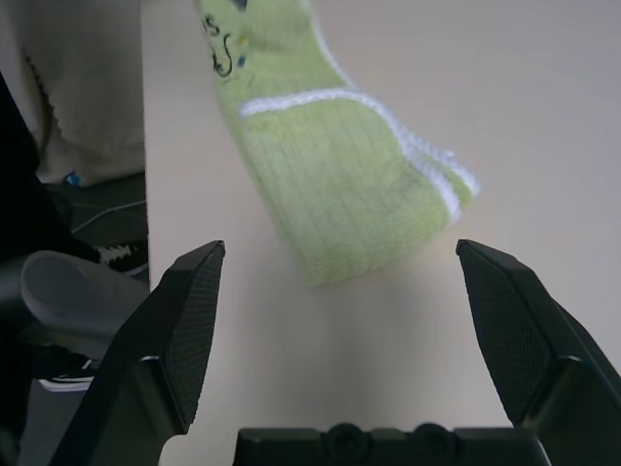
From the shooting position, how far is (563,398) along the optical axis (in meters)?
0.08

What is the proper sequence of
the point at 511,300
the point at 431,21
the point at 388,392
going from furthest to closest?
the point at 431,21 → the point at 388,392 → the point at 511,300

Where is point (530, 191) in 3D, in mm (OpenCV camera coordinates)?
(148, -28, 267)

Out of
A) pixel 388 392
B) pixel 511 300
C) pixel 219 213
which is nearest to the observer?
pixel 511 300

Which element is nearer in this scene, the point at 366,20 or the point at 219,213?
the point at 219,213

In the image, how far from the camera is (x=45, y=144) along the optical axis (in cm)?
112.6

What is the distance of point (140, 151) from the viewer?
119.6cm

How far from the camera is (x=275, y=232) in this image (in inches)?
10.44

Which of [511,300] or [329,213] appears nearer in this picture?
[511,300]

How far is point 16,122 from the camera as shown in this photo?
663 mm

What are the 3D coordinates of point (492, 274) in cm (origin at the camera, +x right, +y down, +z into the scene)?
(4.7, 1.1, 10.3)

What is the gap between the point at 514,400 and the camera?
3.50 inches

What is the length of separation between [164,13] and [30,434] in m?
0.96

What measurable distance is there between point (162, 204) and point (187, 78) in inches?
5.97

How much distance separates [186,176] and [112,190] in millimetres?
1063

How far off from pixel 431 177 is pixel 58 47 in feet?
3.43

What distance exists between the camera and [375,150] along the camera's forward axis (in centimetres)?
29.8

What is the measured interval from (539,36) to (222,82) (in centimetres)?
30.3

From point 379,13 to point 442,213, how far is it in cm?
27.3

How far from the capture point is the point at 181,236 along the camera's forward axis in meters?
0.27

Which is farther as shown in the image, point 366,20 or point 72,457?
point 366,20

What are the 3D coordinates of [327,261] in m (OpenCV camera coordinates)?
(0.010, 0.017, 0.246)

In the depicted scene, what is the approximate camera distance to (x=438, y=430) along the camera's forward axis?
0.203 feet
